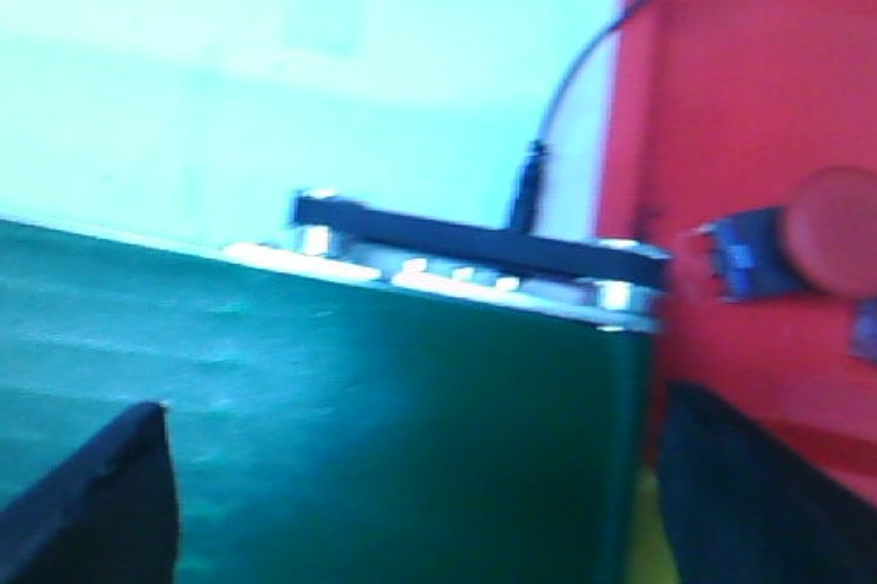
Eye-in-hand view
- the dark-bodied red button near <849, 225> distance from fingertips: 18.3 centimetres
